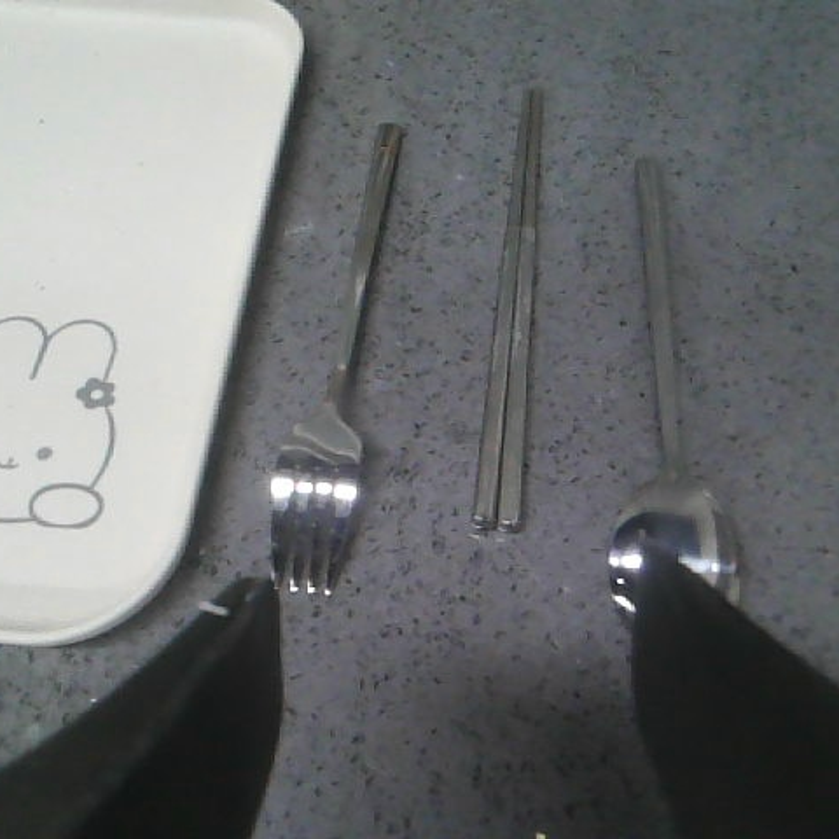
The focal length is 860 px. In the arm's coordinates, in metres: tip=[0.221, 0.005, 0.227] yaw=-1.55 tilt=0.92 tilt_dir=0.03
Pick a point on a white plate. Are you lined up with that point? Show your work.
White plate: at (88, 144)
Spot straight below the gripper: (475, 778)
Error right in the picture ≈ -0.139 m
Error up in the picture ≈ 0.221 m
Picture right, in the arm's axes = (cos(yaw), sin(yaw)) = (cos(-1.55), sin(-1.55)) = (0.021, -1.000)
Picture up, in the arm's axes = (-sin(yaw), cos(yaw)) = (1.000, 0.021)
Move = error right × picture right + error up × picture up = -0.139 × (0.021, -1.000) + 0.221 × (1.000, 0.021) = (0.218, 0.144) m
Target = tip + move = (0.221, 0.005) + (0.218, 0.144) = (0.439, 0.149) m
Length of the move = √(0.218² + 0.144²) = 0.261 m
Lined up (within 0.02 m)? 0.261 ≥ 0.02, so no
